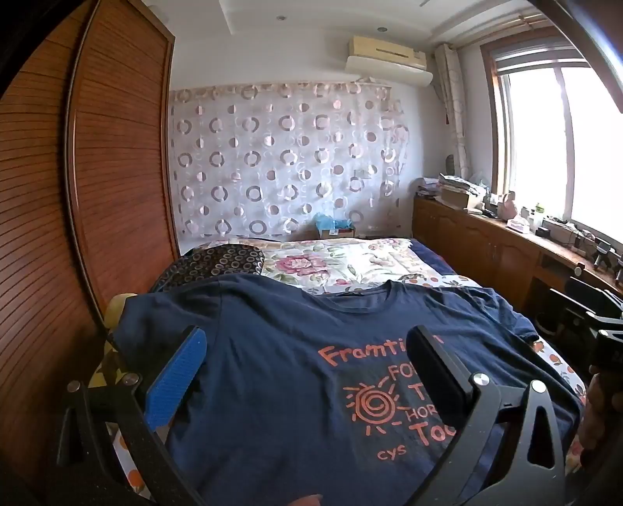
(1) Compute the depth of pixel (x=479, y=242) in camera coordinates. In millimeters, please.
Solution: 1369 mm
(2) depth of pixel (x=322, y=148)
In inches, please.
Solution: 75.8 in
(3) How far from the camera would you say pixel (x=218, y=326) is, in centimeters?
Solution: 27.5 cm
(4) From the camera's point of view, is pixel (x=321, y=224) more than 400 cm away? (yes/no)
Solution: no
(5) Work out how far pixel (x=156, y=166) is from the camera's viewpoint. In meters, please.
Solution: 0.958 m
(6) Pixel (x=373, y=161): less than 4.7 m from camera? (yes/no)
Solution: yes
